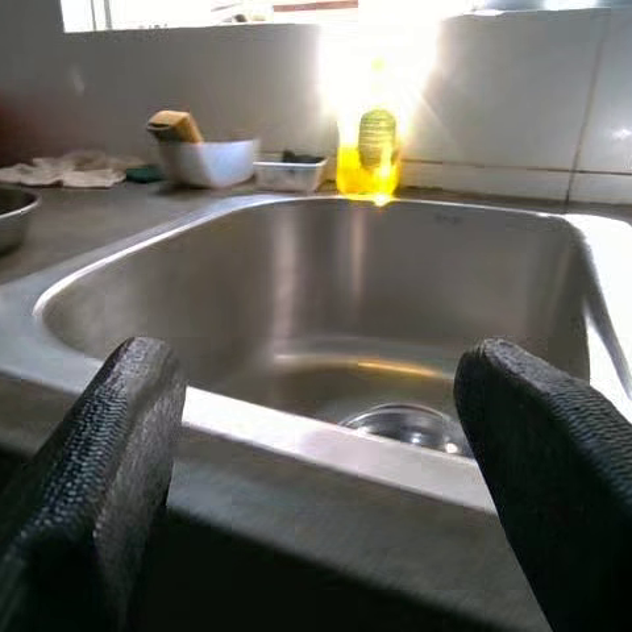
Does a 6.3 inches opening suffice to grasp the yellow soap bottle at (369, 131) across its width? yep
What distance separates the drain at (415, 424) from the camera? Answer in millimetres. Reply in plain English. The distance from the camera to the drain at (415, 424) is 478 millimetres.
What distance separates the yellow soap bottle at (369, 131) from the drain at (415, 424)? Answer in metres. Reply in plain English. The distance separating the yellow soap bottle at (369, 131) and the drain at (415, 424) is roughly 0.308 metres.
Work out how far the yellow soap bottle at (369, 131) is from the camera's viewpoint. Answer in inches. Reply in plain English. The z-distance from the camera to the yellow soap bottle at (369, 131) is 22.3 inches.
